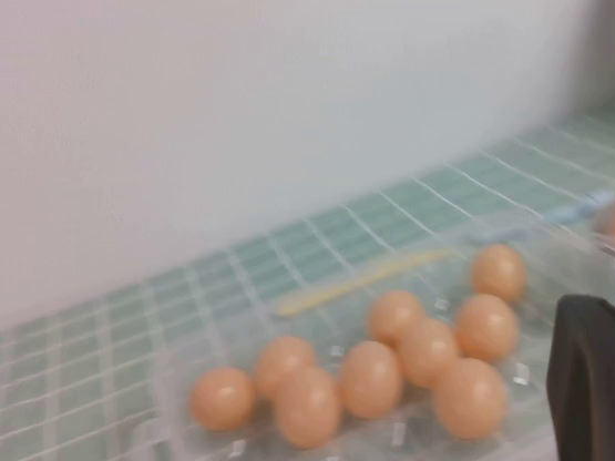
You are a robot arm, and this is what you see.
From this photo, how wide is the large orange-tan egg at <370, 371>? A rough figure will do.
Around 0.04 meters.

